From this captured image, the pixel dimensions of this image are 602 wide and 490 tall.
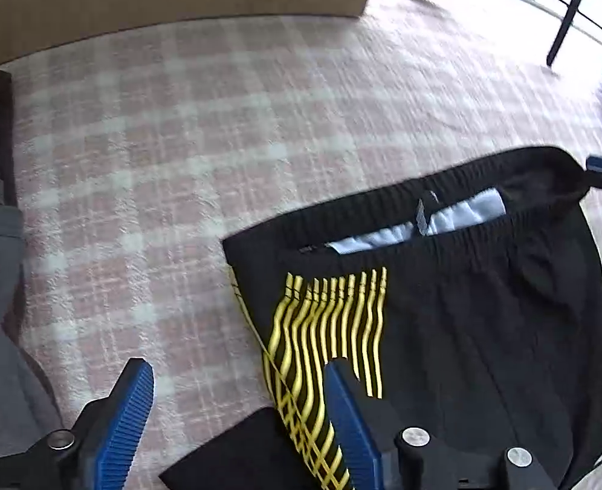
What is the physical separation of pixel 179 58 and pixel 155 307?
169mm

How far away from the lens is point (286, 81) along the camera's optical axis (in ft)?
0.80

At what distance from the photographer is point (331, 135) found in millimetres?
241

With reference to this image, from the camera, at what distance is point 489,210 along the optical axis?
10.07 inches

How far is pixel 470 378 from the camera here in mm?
224

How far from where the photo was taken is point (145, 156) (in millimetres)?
202

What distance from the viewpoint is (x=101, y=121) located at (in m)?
0.20

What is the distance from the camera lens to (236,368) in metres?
0.19

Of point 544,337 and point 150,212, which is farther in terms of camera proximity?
point 544,337

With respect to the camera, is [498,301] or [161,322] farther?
[498,301]

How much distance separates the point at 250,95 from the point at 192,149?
5.7 centimetres

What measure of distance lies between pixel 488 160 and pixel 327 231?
6.35 inches

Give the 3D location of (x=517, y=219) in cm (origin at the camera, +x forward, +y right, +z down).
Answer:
(26.1, 17.4, -2.2)

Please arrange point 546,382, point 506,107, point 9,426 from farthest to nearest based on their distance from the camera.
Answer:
1. point 506,107
2. point 546,382
3. point 9,426

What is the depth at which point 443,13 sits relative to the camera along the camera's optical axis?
0.33 meters

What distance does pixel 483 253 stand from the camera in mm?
245

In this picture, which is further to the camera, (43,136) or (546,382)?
(546,382)

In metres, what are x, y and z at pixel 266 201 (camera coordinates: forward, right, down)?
(0.216, -0.020, -0.026)

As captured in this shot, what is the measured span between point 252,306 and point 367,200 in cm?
9.5

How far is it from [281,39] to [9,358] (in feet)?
0.88

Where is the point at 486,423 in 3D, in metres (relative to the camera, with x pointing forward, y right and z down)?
(0.217, 0.136, 0.121)

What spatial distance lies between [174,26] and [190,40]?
0.02m

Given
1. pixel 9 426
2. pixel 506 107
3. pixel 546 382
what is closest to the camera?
pixel 9 426
